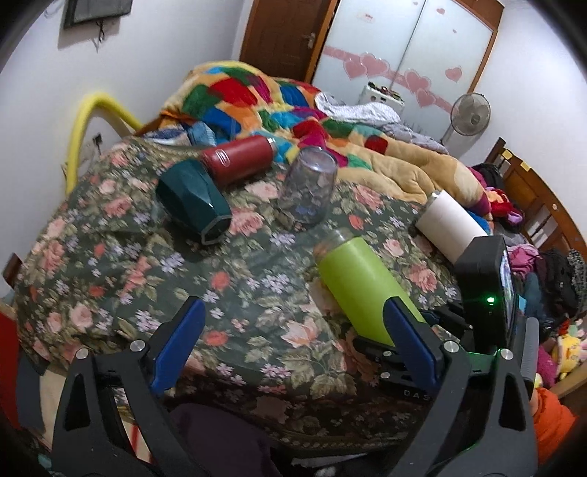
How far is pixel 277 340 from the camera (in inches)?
8.02

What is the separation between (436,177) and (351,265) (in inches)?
25.88

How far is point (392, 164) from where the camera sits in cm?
66.7

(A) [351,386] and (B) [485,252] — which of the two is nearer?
(B) [485,252]

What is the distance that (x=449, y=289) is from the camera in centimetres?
29.5

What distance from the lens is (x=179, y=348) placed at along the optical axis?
0.081 m

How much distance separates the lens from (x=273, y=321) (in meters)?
0.215

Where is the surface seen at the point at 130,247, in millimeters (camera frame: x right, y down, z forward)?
(-239, 15, 267)

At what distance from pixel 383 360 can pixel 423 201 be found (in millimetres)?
568

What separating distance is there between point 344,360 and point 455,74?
2.512m

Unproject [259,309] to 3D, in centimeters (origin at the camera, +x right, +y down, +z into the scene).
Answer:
(-3.5, 7.4, 22.0)

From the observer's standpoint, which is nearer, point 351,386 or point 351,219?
point 351,386

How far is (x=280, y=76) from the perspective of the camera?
7.203 feet

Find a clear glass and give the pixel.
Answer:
(310,187)

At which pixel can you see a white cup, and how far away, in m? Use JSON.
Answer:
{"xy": [451, 228], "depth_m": 0.293}

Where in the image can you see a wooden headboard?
(539, 206)

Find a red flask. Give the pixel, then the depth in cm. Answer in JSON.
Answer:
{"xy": [239, 161], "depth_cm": 29.5}

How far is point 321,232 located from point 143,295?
0.235m

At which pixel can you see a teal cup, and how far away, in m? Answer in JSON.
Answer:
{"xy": [194, 202], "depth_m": 0.217}

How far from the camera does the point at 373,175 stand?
588mm

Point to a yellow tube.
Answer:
[84,125]

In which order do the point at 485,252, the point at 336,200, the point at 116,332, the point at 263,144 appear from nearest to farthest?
the point at 485,252 < the point at 116,332 < the point at 263,144 < the point at 336,200

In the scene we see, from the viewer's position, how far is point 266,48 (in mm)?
1940
